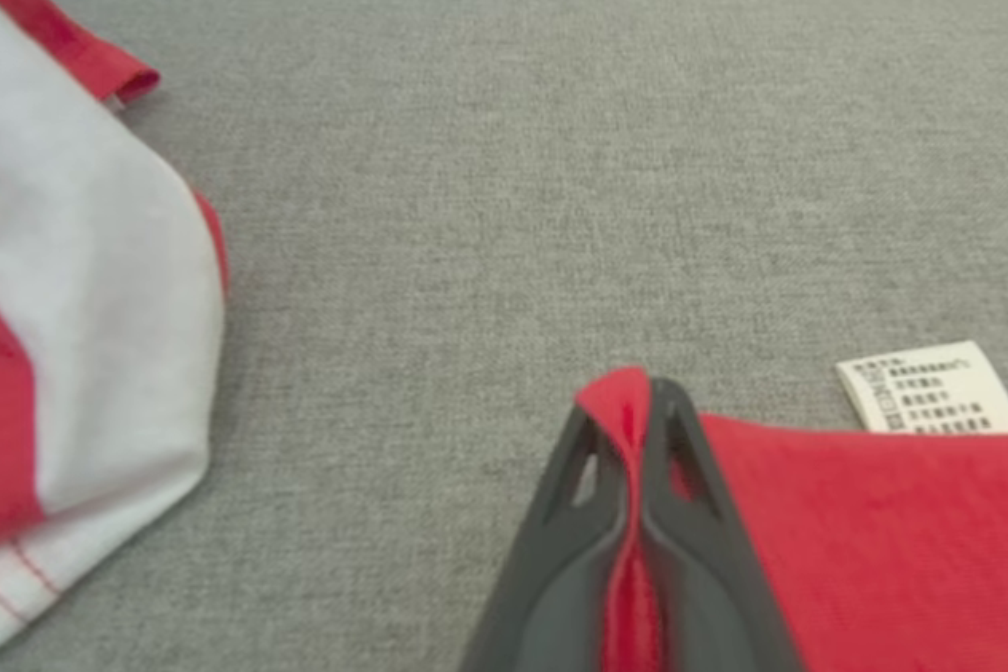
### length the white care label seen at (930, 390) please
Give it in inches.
1.1 inches

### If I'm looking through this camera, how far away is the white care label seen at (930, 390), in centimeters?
13.1 centimeters

